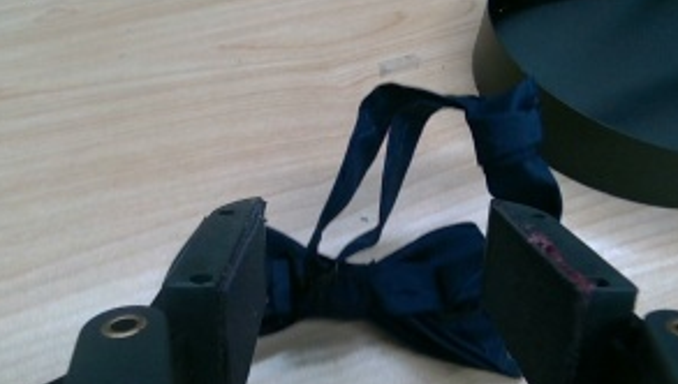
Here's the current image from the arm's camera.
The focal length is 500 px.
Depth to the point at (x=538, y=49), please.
About 25.0 centimetres

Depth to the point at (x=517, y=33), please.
About 25.7 centimetres

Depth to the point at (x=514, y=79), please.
About 20.5 centimetres

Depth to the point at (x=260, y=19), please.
About 26.7 centimetres

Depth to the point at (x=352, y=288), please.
About 15.6 centimetres

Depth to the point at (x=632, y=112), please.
About 22.5 centimetres

